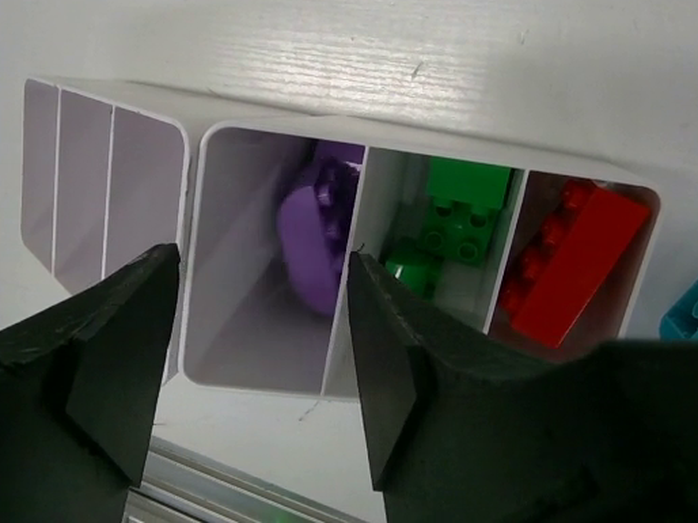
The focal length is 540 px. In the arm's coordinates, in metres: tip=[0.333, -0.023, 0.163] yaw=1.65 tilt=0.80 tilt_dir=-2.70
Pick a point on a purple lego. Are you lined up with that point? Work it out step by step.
Purple lego: at (318, 235)
Spot straight below the gripper: (339, 211)
Offset right in the image ≈ -0.007 m
Offset up in the image ≈ -0.009 m
Image right, in the arm's axes = (cos(yaw), sin(yaw)) = (cos(1.65), sin(1.65)) = (-0.079, 0.997)
Image up, in the arm's axes = (-sin(yaw), cos(yaw)) = (-0.997, -0.079)
Move = offset right · image right + offset up · image up = -0.007 · (-0.079, 0.997) + (-0.009) · (-0.997, -0.079) = (0.010, -0.006) m
Target = tip + move = (0.333, -0.023) + (0.010, -0.006) = (0.343, -0.029) m
Distance to move = √(0.010² + (-0.006)²) = 0.012 m
Lined up (within 0.02 m)? 0.012 < 0.02, so yes
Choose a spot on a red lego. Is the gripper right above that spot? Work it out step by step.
Red lego: at (569, 266)
Spot straight below the gripper: (339, 211)
Offset right in the image ≈ 0.090 m
Offset up in the image ≈ -0.013 m
Image right, in the arm's axes = (cos(yaw), sin(yaw)) = (cos(1.65), sin(1.65)) = (-0.079, 0.997)
Image up, in the arm's axes = (-sin(yaw), cos(yaw)) = (-0.997, -0.079)
Move = offset right · image right + offset up · image up = 0.090 · (-0.079, 0.997) + (-0.013) · (-0.997, -0.079) = (0.006, 0.091) m
Target = tip + move = (0.333, -0.023) + (0.006, 0.091) = (0.339, 0.068) m
Distance to move = √(0.006² + 0.091²) = 0.091 m
Lined up (within 0.02 m)? 0.091 ≥ 0.02, so no
